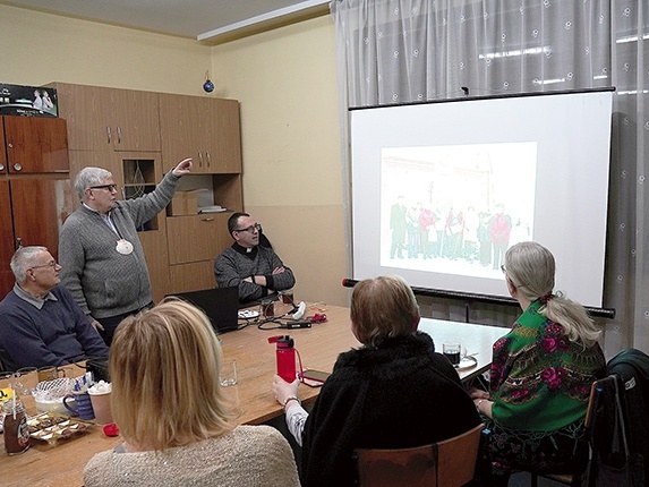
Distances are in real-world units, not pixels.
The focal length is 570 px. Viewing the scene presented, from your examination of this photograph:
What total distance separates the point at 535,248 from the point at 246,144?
3.69 metres

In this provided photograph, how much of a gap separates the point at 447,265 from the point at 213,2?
2671 mm

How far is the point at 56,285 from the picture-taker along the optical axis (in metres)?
2.84

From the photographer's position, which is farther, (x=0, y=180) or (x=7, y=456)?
(x=0, y=180)

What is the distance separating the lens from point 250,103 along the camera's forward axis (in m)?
5.25

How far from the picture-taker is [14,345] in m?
2.52

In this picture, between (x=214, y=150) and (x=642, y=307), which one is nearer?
(x=642, y=307)

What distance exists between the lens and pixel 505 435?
2.03 m

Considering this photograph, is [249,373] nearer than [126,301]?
Yes

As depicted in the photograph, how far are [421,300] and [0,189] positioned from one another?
2.89m

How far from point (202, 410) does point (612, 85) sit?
9.84 feet

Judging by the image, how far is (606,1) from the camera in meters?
3.16

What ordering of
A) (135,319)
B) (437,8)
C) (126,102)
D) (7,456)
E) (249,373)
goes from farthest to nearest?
(126,102) > (437,8) > (249,373) > (7,456) > (135,319)

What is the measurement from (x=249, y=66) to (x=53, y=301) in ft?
10.3

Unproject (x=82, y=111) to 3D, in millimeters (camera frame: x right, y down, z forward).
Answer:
(-1777, -967, 4197)

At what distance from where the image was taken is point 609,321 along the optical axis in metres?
3.34

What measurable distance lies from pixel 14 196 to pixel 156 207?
3.00 ft

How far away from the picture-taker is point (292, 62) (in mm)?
4852

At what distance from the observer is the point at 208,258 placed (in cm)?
510

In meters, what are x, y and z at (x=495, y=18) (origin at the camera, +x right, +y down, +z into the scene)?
(1.07, -1.41, 3.58)

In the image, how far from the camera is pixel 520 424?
6.55 feet

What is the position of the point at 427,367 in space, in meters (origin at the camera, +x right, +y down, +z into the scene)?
(0.28, 0.34, 1.57)

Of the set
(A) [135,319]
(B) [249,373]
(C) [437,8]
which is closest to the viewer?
(A) [135,319]
